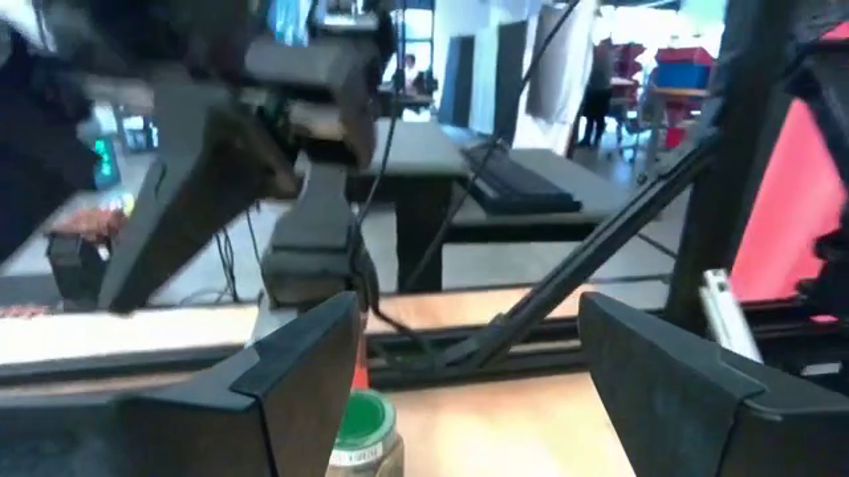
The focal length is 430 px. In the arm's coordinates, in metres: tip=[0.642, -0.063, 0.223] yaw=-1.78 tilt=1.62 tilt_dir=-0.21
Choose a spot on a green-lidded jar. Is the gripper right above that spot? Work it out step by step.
Green-lidded jar: at (366, 456)
Going straight down, the gripper lands: below the picture
Error right in the picture ≈ -0.042 m
Error up in the picture ≈ 0.071 m
Picture right, in the arm's axes = (cos(yaw), sin(yaw)) = (cos(-1.78), sin(-1.78)) = (-0.208, -0.978)
Picture up, in the arm's axes = (-sin(yaw), cos(yaw)) = (0.978, -0.208)
Move = error right · picture right + error up · picture up = -0.042 · (-0.208, -0.978) + 0.071 · (0.978, -0.208) = (0.078, 0.026) m
Goal = tip + move = (0.642, -0.063) + (0.078, 0.026) = (0.720, -0.037) m
Distance to move = √(0.078² + 0.026²) = 0.082 m
Lined up (within 0.02 m)? 0.082 ≥ 0.02, so no
